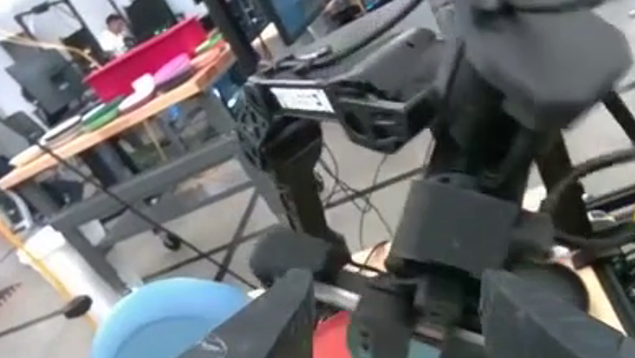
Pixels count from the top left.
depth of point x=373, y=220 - 2.6 m
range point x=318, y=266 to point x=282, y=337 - 0.2 m
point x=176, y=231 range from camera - 3.9 m
